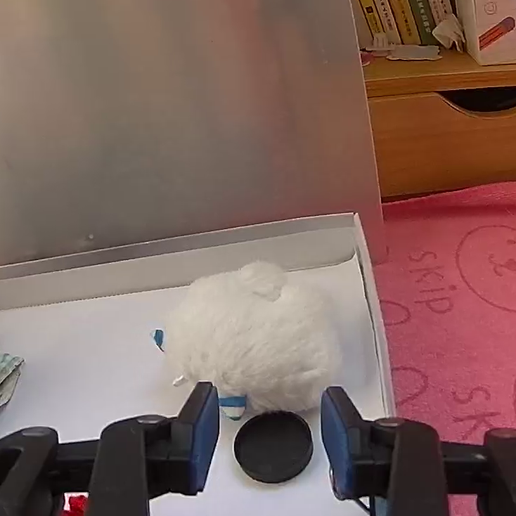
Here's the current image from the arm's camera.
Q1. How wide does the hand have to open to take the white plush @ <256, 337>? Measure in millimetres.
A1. 82 mm or so.

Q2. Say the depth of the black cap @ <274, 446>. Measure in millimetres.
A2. Its depth is about 213 mm.

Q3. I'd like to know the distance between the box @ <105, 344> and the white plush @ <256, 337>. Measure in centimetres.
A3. About 11.3 cm apart.

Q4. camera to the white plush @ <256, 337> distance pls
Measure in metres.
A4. Roughly 0.223 m.

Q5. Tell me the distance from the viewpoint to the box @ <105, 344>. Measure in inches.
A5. Its depth is about 11.5 in.

